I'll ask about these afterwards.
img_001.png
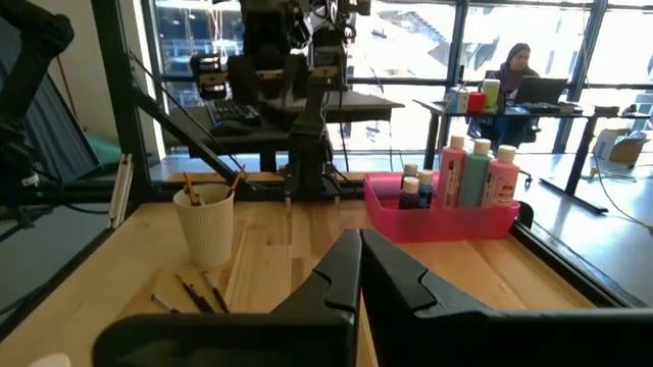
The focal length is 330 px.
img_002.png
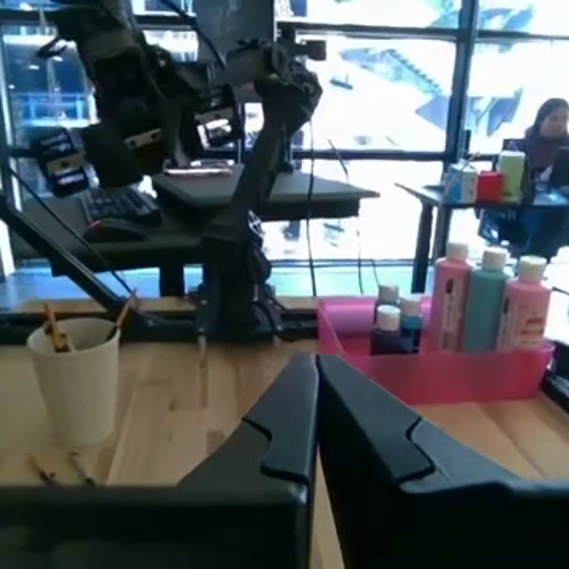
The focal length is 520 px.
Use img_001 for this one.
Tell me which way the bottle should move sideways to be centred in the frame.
Left.

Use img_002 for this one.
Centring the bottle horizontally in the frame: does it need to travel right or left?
Left.

